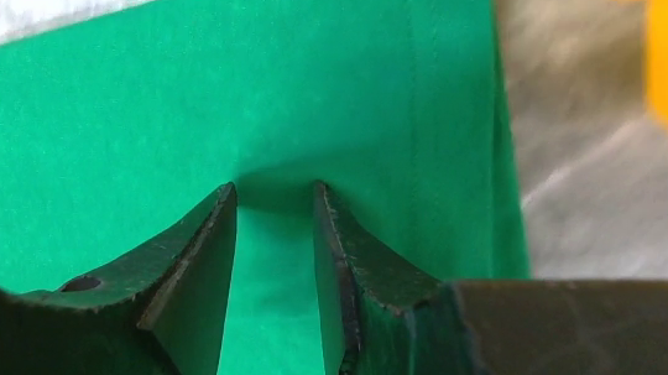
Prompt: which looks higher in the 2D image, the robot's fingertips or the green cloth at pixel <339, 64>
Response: the green cloth at pixel <339, 64>

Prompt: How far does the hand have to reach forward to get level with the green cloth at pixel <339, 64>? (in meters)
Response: 0.023 m

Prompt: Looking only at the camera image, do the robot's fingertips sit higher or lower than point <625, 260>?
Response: higher

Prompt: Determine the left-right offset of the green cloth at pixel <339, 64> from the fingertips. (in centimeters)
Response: right 1.9 cm

